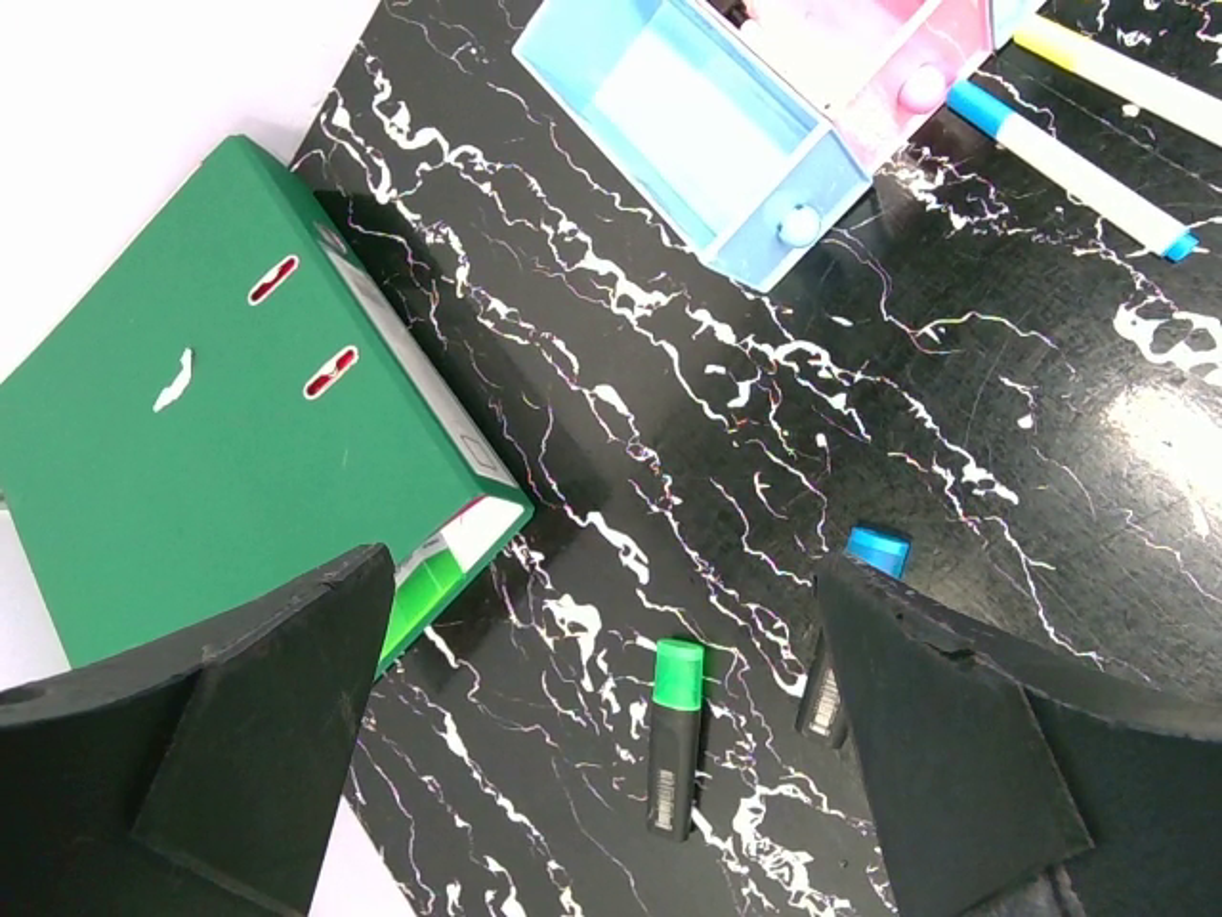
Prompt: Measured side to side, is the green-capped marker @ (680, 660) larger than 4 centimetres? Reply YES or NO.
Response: NO

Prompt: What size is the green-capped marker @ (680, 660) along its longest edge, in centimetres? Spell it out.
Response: eleven centimetres

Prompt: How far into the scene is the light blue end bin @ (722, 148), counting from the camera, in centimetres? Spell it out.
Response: thirty-nine centimetres

